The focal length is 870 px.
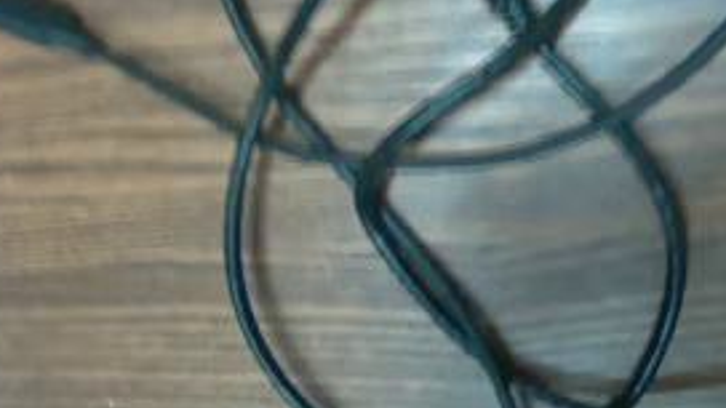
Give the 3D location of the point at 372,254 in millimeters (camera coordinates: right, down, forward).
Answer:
(3, 14, 241)

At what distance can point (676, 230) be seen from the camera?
211 mm

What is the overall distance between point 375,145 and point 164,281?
80 mm

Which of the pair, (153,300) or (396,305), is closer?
(396,305)

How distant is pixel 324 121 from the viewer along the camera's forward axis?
0.782ft

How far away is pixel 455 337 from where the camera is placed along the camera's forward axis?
9.24 inches

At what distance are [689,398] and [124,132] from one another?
17.5 centimetres

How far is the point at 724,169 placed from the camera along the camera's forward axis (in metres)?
0.206

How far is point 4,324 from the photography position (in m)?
0.287

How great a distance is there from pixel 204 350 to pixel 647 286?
0.433ft

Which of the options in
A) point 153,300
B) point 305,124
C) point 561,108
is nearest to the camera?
point 561,108

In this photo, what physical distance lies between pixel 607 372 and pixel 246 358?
0.346 ft

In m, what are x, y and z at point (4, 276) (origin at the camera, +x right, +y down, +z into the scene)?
(-0.114, 0.023, 0.284)

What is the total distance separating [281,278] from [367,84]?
6.2cm

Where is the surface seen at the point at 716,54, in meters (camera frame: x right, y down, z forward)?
(0.084, -0.035, 0.202)

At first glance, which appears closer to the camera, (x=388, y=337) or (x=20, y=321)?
(x=388, y=337)

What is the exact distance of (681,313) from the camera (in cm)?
21.6

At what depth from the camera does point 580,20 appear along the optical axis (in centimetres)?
21.2

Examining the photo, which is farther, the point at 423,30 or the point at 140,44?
the point at 140,44

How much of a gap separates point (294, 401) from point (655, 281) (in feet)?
0.358

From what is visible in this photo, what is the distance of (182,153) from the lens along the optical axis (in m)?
0.254

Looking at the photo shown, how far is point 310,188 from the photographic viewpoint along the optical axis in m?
0.243

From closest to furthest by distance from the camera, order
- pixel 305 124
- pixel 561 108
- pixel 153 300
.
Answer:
1. pixel 561 108
2. pixel 305 124
3. pixel 153 300
